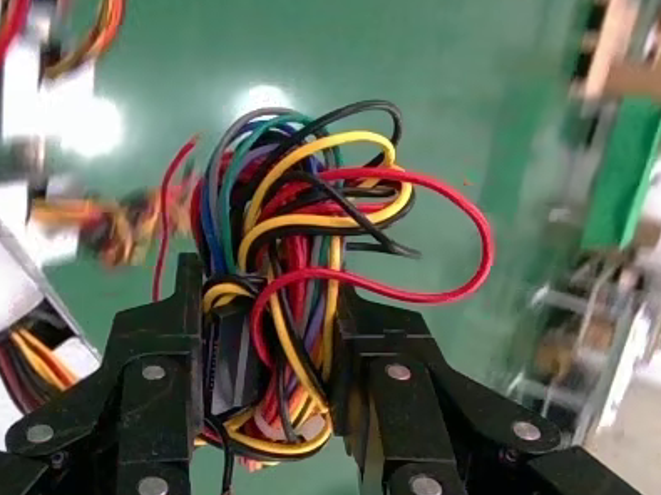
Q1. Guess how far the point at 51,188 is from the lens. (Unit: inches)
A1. 19.6 in

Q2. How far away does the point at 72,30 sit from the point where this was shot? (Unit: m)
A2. 0.481 m

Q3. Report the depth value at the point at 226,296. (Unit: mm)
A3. 140 mm

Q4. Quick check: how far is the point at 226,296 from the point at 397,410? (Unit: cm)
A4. 4.8 cm

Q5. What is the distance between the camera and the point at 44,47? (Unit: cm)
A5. 46.2 cm

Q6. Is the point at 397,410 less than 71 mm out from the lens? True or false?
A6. False

